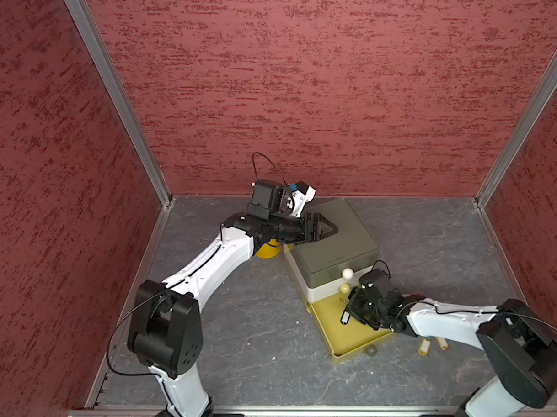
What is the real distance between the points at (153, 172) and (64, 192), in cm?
40.8
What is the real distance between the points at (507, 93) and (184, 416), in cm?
114.7
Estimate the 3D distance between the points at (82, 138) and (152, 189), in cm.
39.0
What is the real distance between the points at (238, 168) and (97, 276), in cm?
54.3
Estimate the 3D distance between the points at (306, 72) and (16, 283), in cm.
81.2
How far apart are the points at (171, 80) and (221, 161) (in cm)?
30.0
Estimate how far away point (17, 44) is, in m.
0.635
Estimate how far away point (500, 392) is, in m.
0.539
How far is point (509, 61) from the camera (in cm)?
88.4
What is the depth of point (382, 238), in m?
1.123
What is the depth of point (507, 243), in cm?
113.3
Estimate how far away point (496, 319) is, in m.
0.514
